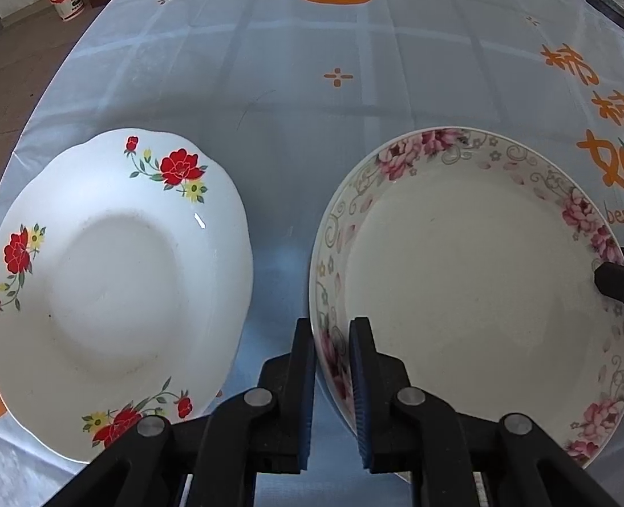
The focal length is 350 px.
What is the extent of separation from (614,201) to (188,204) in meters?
0.292

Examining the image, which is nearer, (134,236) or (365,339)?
(365,339)

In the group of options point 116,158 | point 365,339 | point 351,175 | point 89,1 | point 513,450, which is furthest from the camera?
point 89,1

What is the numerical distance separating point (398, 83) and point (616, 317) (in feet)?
0.687

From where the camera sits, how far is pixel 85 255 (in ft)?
0.586

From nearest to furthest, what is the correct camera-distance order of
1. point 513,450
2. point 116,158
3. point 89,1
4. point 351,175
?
1. point 513,450
2. point 351,175
3. point 116,158
4. point 89,1

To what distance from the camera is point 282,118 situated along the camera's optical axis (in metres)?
0.213

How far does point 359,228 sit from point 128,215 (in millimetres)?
133

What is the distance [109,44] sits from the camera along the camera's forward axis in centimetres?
26.1

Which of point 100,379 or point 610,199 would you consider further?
point 610,199

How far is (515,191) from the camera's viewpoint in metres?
0.168

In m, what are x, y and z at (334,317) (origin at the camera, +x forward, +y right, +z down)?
(0.133, 0.009, 0.025)

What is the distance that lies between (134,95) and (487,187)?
0.257 metres

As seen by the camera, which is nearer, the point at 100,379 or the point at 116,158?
the point at 100,379

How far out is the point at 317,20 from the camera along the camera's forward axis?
256mm

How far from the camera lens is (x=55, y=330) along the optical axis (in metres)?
0.161

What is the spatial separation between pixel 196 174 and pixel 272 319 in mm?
82

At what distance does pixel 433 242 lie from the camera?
0.161 m

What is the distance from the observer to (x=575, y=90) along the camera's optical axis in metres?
0.233

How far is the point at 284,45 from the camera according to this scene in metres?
0.242

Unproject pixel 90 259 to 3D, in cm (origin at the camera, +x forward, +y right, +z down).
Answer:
(17.8, -13.1, 0.5)

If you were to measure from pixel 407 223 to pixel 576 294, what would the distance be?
0.343 feet

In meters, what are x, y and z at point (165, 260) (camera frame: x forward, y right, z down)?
(0.178, -0.080, 0.004)
